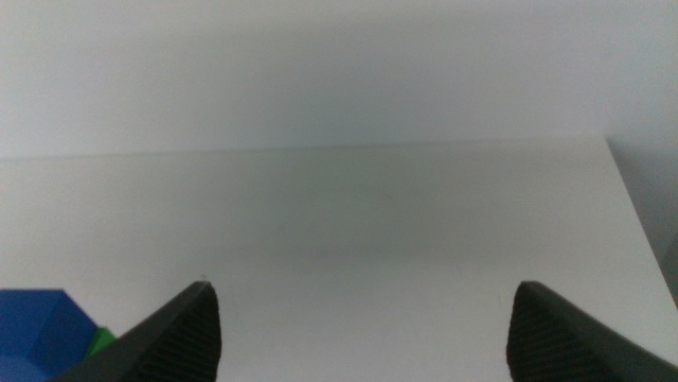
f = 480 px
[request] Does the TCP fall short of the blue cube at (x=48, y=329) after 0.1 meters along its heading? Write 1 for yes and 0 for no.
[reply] 1
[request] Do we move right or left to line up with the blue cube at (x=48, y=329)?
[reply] Left, as far as I can tell.
